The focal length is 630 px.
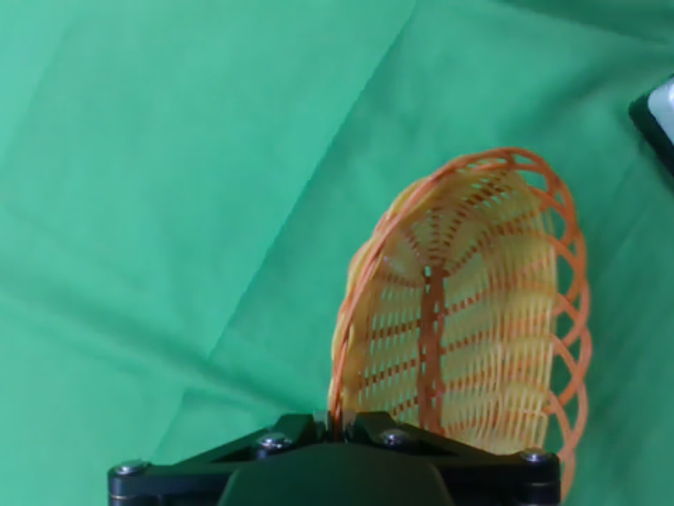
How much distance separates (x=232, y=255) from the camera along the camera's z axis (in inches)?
15.78

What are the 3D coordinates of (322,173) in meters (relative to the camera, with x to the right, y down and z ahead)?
(-0.009, -0.049, 0.389)

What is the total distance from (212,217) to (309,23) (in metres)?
0.13

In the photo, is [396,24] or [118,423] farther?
[118,423]

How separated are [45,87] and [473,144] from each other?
27.0 centimetres

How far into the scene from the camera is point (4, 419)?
430mm

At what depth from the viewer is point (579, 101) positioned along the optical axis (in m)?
0.37

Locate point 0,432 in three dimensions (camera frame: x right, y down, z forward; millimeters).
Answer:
(-225, 120, 431)

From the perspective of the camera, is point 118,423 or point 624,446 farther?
point 118,423

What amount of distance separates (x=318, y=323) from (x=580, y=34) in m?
0.23

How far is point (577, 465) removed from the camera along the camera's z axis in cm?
38.8

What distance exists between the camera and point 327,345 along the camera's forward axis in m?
0.40

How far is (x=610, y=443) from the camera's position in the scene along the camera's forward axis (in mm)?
384

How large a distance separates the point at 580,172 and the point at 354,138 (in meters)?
0.14

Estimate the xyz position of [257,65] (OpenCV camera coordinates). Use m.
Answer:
(-0.048, -0.114, 0.387)

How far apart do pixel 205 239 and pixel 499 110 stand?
19.6 centimetres

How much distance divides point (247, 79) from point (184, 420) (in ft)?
0.73

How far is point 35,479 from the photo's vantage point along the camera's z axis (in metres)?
0.43

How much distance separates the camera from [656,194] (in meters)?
0.37

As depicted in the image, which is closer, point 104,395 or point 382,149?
point 382,149

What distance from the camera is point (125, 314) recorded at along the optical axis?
41.3 cm
